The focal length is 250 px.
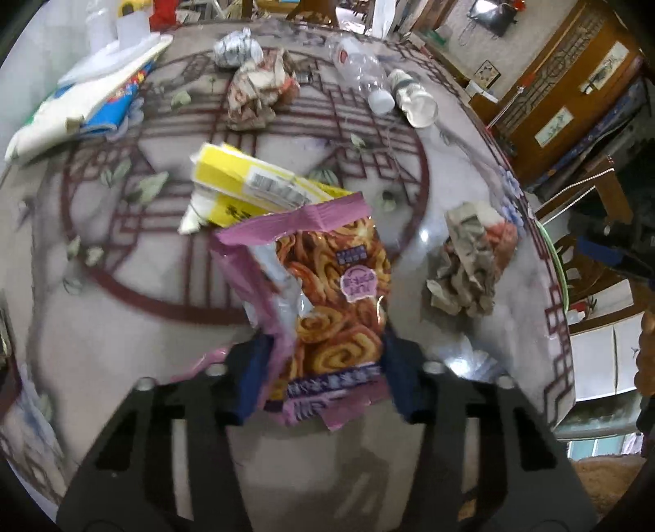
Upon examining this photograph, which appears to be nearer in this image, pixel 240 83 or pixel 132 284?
pixel 132 284

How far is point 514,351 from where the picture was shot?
0.647ft

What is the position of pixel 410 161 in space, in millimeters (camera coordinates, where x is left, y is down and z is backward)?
(-96, -107, -258)

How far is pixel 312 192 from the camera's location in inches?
5.89

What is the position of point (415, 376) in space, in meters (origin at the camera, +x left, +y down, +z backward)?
(-0.031, 0.041, -0.075)

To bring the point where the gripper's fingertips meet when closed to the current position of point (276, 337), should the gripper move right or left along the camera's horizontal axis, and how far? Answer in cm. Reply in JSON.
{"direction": "left", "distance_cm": 2.1}

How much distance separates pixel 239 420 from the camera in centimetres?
6.3

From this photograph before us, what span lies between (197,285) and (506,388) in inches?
6.88

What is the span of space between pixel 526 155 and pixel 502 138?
295mm

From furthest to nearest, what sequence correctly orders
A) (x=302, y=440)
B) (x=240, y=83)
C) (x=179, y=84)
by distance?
(x=179, y=84), (x=240, y=83), (x=302, y=440)

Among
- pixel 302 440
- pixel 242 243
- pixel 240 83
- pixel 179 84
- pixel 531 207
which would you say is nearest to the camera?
pixel 242 243

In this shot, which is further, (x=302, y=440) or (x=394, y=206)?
(x=394, y=206)

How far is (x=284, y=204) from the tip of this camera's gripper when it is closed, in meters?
0.073

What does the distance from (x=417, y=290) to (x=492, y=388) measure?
135 millimetres

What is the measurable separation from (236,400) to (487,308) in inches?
7.67

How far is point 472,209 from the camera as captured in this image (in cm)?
16.6

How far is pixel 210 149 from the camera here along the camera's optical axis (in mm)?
136

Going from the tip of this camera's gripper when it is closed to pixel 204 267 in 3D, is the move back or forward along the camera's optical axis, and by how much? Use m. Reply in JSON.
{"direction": "forward", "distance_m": 0.028}

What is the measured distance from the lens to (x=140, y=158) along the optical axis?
17.6cm

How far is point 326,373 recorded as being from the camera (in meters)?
0.102

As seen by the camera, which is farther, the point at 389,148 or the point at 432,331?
the point at 389,148

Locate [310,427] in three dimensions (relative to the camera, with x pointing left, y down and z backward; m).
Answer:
(0.009, 0.110, -0.136)

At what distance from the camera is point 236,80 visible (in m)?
0.175

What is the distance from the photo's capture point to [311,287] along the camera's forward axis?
0.350 feet

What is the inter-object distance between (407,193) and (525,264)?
0.194m

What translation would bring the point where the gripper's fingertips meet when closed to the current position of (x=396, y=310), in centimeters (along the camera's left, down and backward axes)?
(-5.4, 0.6, -5.2)

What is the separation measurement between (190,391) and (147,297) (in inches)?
4.39
